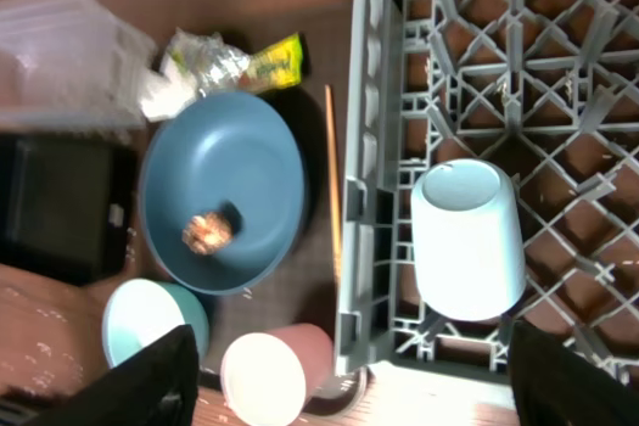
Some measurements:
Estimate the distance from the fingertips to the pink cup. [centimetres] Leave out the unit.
24

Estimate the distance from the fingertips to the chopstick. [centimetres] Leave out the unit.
30

